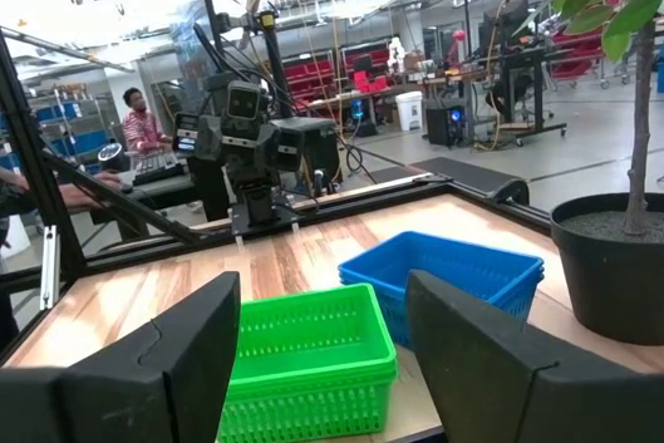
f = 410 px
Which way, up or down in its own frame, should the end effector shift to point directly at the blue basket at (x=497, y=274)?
Down
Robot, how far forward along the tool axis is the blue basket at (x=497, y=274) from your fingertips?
241mm
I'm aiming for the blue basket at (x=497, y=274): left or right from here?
Right
